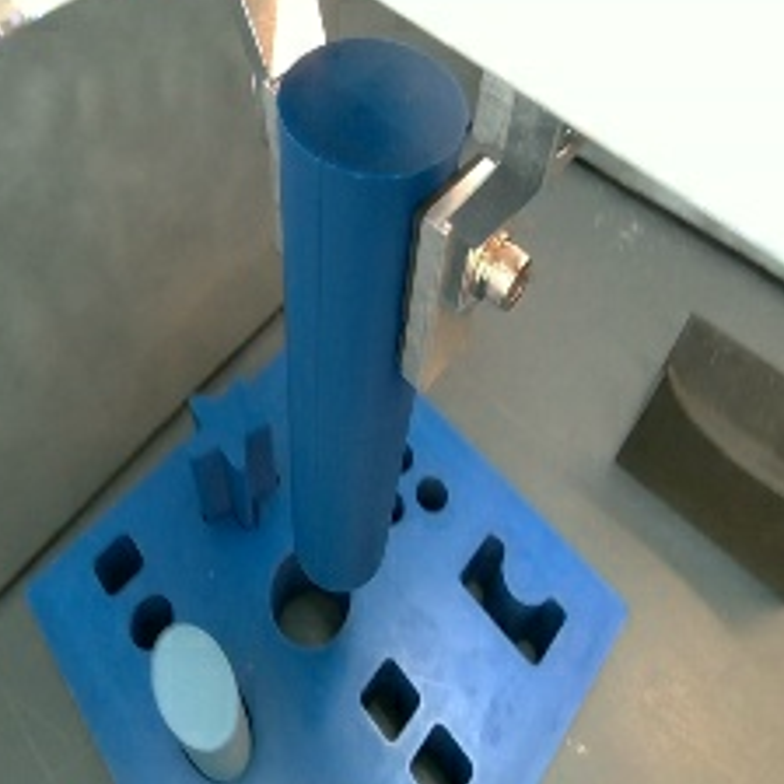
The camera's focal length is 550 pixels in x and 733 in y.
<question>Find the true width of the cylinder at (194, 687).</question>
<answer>1.2 inches</answer>
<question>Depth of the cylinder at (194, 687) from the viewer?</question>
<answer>8.7 inches</answer>
